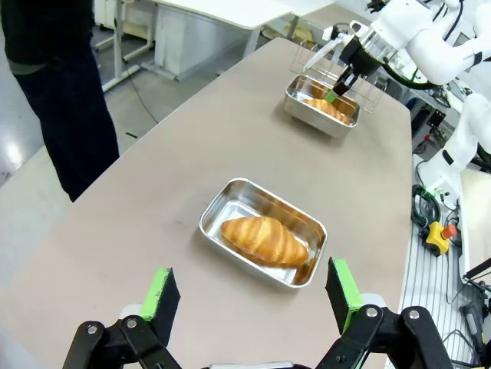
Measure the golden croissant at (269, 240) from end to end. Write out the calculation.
Physical size ≈ 14.4 cm
Edge pixels: (226, 221), (307, 257)
Apparent size = √((307 − 226)² + (257 − 221)²) = 89 px
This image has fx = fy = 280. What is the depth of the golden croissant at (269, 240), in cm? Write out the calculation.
Distance from the camera = focal length × physical size / apparent size = 280 × 14.4 / 89 = 45.3 cm
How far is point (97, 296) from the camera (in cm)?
34.2
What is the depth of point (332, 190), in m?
0.58
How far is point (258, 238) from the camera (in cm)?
41.8
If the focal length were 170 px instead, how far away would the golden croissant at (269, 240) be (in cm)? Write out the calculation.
Distance from the camera = focal length × physical size / apparent size = 170 × 14.4 / 89 = 27.5 cm
